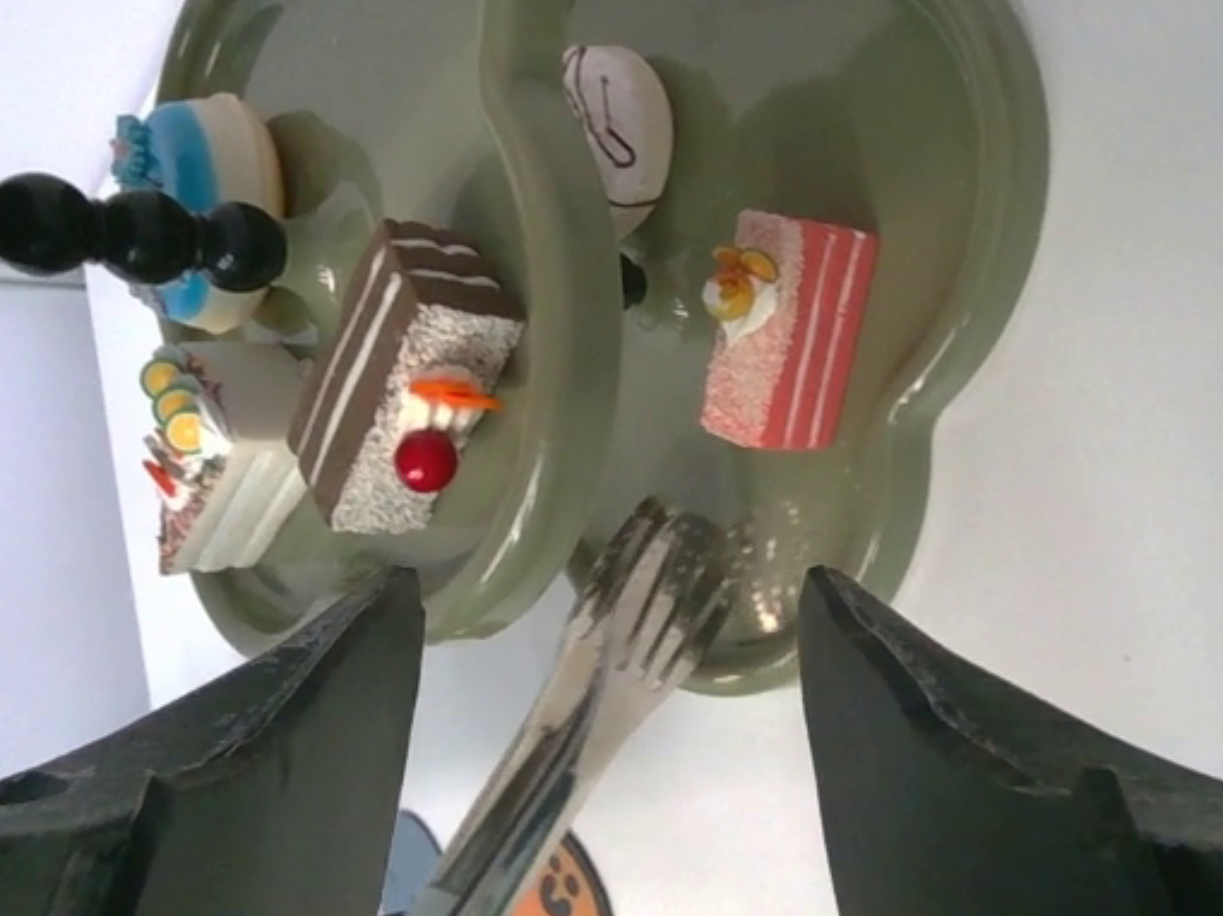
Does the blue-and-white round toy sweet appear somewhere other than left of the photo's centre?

no

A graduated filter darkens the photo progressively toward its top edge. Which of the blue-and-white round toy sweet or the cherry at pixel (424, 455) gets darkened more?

the blue-and-white round toy sweet

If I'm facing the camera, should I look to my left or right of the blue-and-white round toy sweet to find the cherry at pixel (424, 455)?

left

